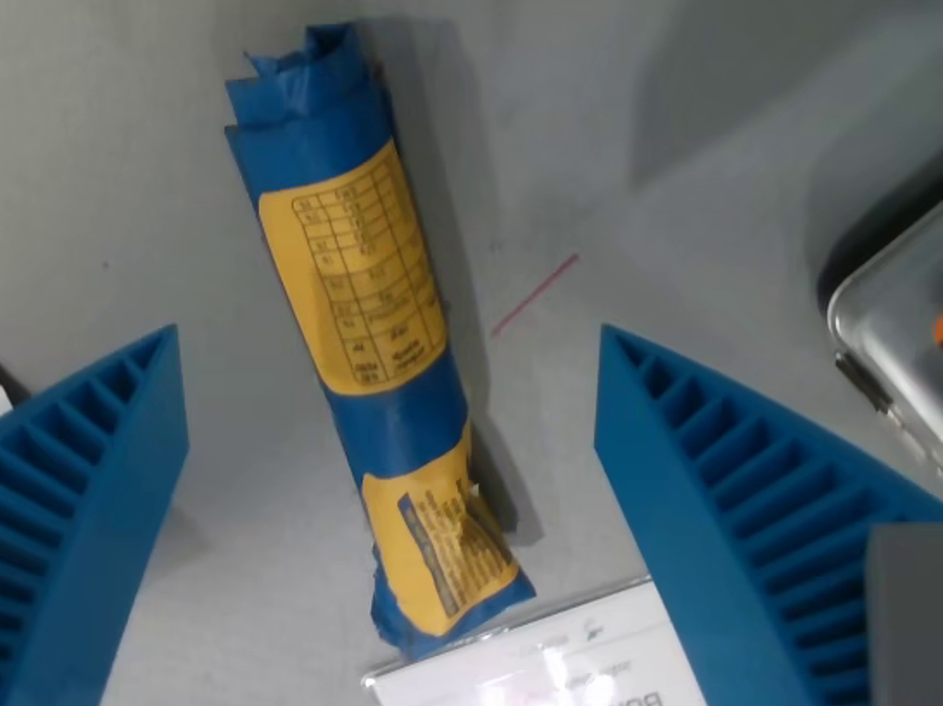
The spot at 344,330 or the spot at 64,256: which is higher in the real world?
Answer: spot at 344,330
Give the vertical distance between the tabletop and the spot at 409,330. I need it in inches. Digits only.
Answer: 1.2
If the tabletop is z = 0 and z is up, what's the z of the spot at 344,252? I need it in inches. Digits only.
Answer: 1.3
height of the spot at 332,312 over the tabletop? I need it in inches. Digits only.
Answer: 1.2
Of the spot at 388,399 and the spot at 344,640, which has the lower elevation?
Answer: spot at 344,640
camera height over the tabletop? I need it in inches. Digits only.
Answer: 9.5
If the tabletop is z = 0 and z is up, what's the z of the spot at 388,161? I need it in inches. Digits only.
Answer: 1.0
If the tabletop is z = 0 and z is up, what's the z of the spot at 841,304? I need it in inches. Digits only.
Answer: 0.6
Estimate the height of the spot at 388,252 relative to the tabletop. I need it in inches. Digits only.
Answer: 1.2
